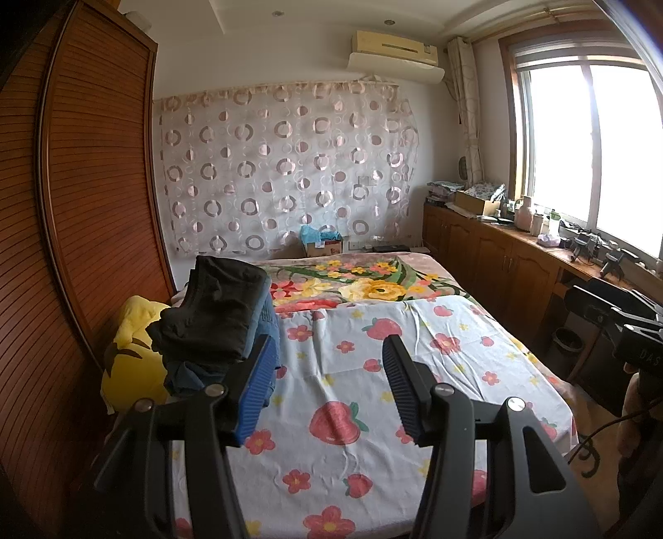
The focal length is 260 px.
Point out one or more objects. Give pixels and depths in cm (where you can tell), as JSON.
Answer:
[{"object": "yellow plush toy", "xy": [128, 365], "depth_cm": 44.4}, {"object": "bed", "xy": [476, 344], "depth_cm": 44.5}, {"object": "folded black pants", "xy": [215, 315], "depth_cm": 35.6}, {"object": "wooden wardrobe", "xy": [83, 232]}, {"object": "ring-patterned curtain", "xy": [286, 173]}]

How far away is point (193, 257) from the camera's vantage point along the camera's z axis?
2034 millimetres

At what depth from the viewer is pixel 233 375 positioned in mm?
84

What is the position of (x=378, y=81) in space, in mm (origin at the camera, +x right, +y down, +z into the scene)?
(416, -1656, 1688)

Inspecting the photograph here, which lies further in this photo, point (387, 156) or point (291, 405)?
point (387, 156)

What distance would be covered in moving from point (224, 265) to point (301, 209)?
5.633 ft

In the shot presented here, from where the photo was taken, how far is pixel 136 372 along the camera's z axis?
44.5 centimetres

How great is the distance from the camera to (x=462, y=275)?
181.3 cm

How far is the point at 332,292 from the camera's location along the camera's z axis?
1.226 m

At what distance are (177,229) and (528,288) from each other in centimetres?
264.2

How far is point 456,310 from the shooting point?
561 millimetres

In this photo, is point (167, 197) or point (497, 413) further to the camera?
point (167, 197)

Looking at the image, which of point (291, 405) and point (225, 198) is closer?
point (291, 405)

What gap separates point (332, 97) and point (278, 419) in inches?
85.12

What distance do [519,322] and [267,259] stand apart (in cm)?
201.1

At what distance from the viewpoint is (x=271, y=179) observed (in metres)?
1.919

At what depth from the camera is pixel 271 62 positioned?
149.3 centimetres

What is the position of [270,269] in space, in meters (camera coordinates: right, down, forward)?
(-0.340, -0.035, 1.445)
